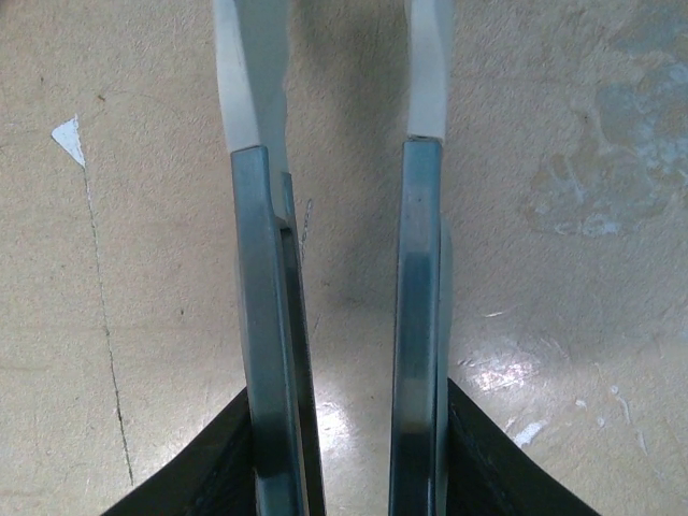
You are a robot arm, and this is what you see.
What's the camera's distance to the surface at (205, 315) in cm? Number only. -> 12.7
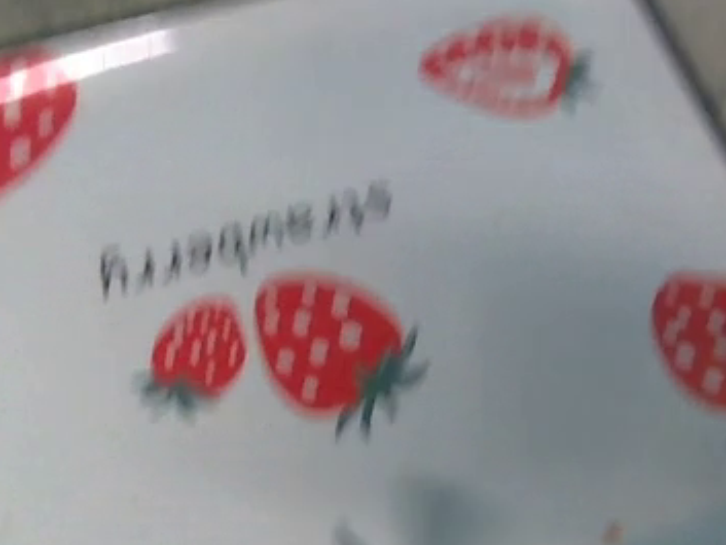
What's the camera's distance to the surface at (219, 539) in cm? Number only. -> 25.2
